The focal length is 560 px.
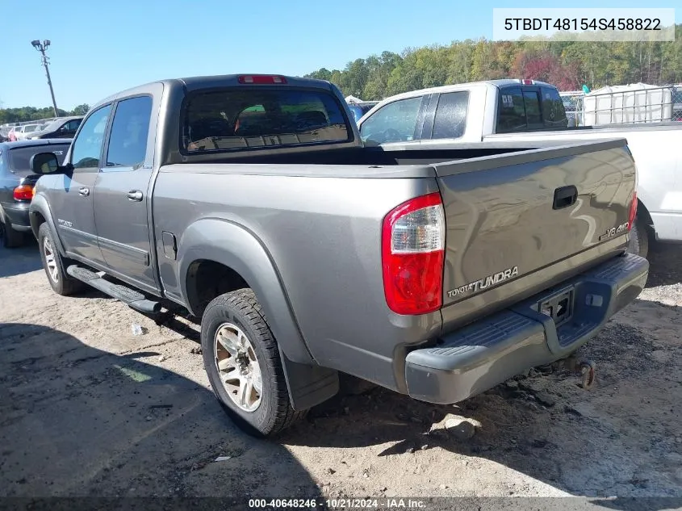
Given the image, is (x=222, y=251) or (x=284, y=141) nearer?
(x=222, y=251)

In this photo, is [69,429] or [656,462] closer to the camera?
[656,462]

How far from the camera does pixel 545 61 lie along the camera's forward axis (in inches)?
2889

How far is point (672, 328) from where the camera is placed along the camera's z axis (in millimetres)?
4383

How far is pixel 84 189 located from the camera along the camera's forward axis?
450 centimetres

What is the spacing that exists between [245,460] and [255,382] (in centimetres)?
41

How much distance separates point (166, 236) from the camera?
344 cm

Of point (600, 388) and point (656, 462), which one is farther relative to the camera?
point (600, 388)

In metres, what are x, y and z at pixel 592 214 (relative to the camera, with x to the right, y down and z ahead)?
(1.33, -0.22, 2.97)

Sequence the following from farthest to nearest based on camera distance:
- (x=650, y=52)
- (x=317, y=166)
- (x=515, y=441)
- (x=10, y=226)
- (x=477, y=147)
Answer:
(x=650, y=52)
(x=10, y=226)
(x=477, y=147)
(x=515, y=441)
(x=317, y=166)

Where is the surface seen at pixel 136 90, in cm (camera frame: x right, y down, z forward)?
(-146, -118, 401)

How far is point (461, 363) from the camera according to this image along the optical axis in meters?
2.17

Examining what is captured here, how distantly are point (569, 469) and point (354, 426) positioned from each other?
3.80ft

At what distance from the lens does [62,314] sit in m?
5.51

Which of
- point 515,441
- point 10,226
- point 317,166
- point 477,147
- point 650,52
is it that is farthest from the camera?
point 650,52

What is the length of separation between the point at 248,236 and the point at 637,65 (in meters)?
81.4

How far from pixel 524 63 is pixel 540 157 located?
7975 cm

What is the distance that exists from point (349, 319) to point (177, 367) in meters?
2.25

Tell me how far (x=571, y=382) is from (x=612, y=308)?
0.87 meters

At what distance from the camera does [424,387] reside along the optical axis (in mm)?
2211

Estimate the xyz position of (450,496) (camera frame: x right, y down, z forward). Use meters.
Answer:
(0.51, 1.13, 2.64)

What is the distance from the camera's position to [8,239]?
8625 millimetres

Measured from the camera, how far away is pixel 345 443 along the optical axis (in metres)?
3.11
